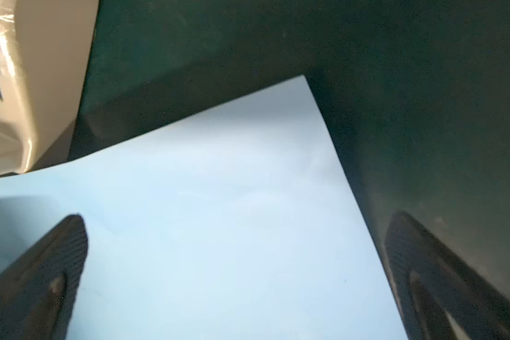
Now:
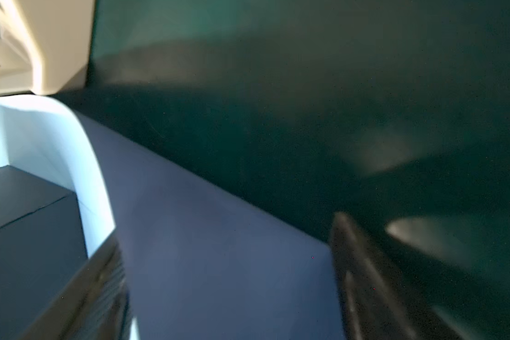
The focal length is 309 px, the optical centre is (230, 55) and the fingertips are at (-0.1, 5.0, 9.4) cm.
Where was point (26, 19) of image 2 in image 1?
[27, 100]
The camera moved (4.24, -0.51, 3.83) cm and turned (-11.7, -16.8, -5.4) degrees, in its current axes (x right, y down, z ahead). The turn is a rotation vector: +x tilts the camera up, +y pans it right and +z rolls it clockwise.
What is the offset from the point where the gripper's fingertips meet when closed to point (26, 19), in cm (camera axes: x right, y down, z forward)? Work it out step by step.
Match in image 1: (27, 100)
Lens distortion: small
With the camera's turn undone = (27, 100) rotated by (11.7, 16.8, 5.4) degrees = (139, 22)
Disparity in x = 139 - 26 = 113 px
Pixels from centre = 139 - 230 = -91 px
Depth = (focal length · move right - pixels from centre · move ahead) / disparity = (309 · 4.24 - (-91) · 3.83) / 113 = (1310.16 - (-348.53)) / 113 = 1658.69 / 113 = 14.7 cm
Right of the camera = (x - centre x) · depth / focal length = (26 - 230) · 14.7 / 309 = -9.7 cm
Down from the camera = (y - centre y) · depth / focal length = (19 - 55) · 14.7 / 309 = -1.7 cm
From the fingertips = (right, down, depth) - fingertips = (-9.7, -1.7, 14.7) - (-0.1, 5.0, 9.4) = (-9.6, -6.7, 5.3) cm
Between the fingers? no
